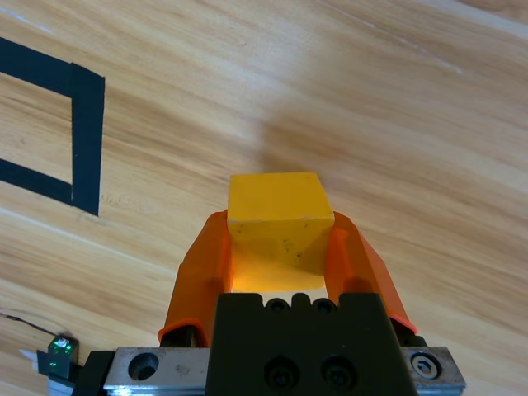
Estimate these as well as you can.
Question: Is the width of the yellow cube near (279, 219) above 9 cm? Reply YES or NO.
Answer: NO.

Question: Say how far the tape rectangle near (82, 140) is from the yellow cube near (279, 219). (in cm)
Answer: ~14.9 cm.

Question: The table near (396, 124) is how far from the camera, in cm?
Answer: ~16.3 cm.

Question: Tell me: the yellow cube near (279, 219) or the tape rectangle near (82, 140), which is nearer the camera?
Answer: The yellow cube.

